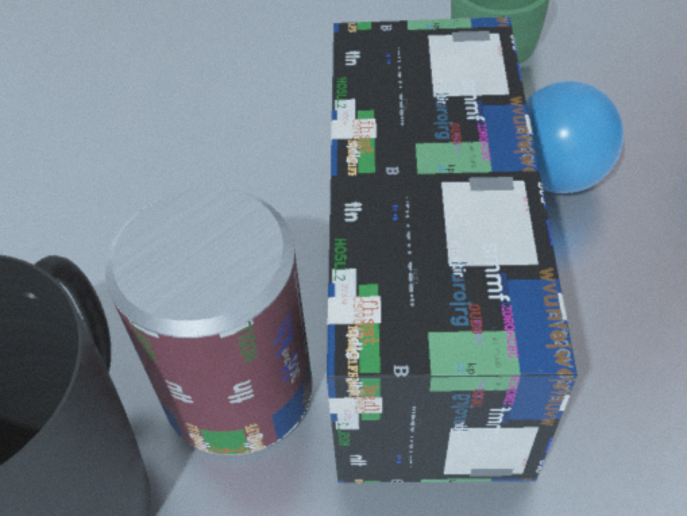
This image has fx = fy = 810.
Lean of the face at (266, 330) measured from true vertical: 0°
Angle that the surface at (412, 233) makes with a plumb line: 90°
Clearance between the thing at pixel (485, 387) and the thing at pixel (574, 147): 0.6 centimeters
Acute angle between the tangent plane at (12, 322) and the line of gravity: 2°
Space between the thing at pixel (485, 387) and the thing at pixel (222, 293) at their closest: 1.3 centimeters
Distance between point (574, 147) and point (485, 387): 18.1 centimeters
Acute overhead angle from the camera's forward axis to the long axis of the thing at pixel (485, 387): 3°
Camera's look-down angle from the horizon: 51°
